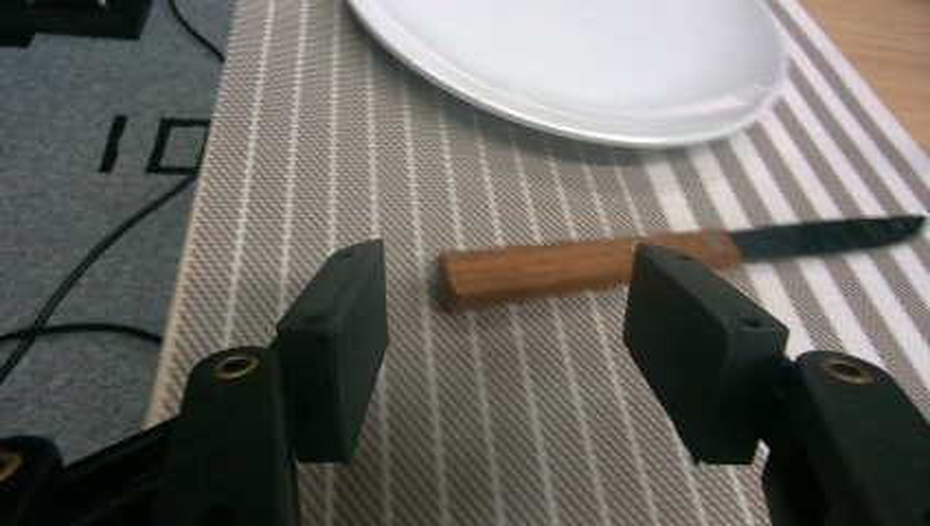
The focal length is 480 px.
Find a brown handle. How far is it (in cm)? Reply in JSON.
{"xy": [494, 277], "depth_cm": 12.9}
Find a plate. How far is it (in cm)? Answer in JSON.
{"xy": [641, 73], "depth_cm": 20.7}
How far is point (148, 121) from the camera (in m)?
0.94
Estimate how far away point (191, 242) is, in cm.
13.2
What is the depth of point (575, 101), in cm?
18.7
